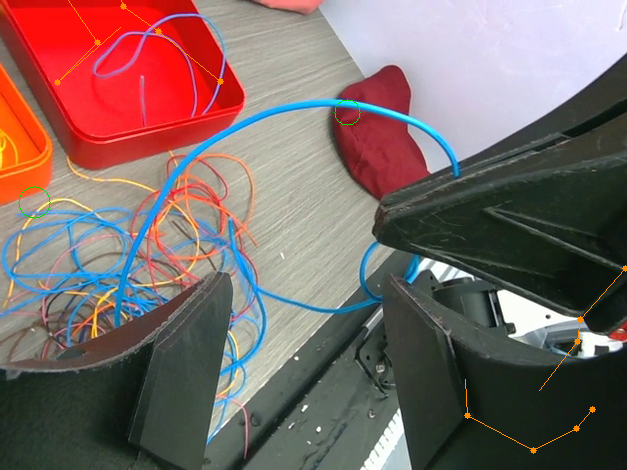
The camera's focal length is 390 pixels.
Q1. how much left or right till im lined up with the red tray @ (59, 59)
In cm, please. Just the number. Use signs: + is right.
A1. -25.3

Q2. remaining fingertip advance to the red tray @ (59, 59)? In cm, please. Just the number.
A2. 30.7

